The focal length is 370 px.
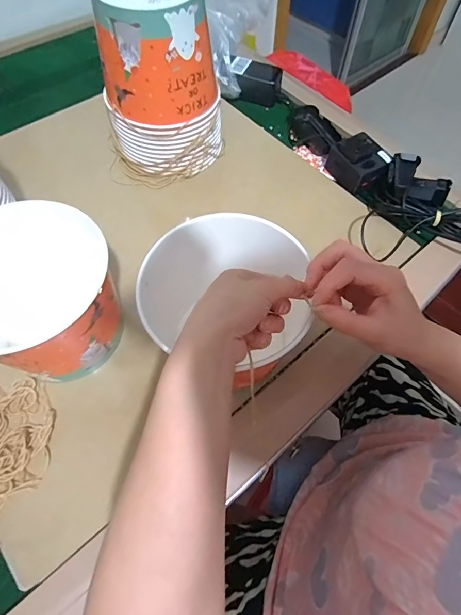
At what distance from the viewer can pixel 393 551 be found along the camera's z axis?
279 millimetres

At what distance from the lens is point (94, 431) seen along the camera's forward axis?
41.4cm

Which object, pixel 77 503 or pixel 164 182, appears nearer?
pixel 77 503

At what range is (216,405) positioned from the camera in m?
0.246

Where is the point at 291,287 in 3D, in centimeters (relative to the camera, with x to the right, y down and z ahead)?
(5.1, -1.7, 30.6)

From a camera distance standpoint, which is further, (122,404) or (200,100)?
(200,100)

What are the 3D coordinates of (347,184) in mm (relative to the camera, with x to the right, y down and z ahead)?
(186, -194, 574)

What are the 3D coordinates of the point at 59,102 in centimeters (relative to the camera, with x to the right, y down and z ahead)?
(-32.0, -38.5, 69.7)

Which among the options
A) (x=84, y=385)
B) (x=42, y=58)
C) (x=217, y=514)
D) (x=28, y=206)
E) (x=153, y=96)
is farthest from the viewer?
(x=42, y=58)

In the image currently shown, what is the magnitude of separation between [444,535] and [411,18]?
8.439ft

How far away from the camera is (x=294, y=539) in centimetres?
48.0

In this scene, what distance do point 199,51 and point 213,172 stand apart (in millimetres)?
165

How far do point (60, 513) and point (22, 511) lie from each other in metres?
0.034

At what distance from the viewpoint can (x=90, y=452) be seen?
0.405 meters

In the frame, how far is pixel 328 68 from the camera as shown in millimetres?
2239

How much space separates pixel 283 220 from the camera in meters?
0.575

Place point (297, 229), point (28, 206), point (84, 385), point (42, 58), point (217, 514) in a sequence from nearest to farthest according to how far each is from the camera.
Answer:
point (217, 514) → point (28, 206) → point (84, 385) → point (297, 229) → point (42, 58)

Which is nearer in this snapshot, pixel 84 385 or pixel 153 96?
pixel 84 385

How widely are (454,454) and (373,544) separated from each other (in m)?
0.101

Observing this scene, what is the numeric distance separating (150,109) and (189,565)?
1.621ft

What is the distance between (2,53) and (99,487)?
85.9 centimetres

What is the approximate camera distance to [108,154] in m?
0.594

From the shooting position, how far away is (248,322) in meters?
0.271
